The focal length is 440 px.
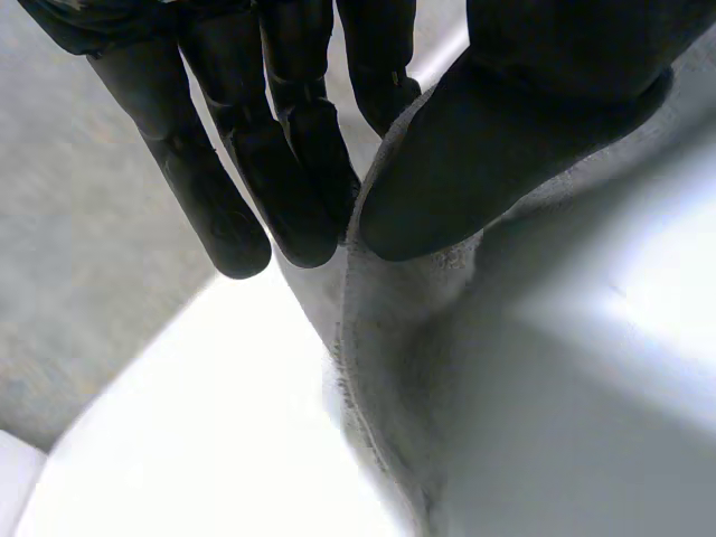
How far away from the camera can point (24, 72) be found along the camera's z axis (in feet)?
1.584

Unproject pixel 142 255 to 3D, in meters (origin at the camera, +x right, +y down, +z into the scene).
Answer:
(-0.279, -0.021, 0.564)

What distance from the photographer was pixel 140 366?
53.0 centimetres

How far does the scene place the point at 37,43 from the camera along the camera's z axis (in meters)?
0.483

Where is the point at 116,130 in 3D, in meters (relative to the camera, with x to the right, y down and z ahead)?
(-0.293, -0.172, 0.528)

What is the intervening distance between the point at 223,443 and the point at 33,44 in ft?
1.637

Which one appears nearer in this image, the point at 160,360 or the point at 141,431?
the point at 141,431

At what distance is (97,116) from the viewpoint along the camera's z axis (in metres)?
0.518

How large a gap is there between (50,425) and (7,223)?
0.258 metres

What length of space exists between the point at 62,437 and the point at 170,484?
15.10 inches

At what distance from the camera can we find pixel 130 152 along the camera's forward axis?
1.763 feet

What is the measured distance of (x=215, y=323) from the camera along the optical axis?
0.442 metres

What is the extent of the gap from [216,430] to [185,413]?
2.59 inches

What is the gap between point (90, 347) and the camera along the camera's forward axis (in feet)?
1.831

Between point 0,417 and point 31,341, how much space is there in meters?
0.100

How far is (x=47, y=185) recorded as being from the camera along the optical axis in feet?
1.672

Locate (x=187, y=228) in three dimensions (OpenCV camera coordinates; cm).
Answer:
(-22.7, -5.7, 57.9)

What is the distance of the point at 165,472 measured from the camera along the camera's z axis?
296 millimetres

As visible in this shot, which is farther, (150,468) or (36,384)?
(36,384)

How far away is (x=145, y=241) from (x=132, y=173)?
85 mm
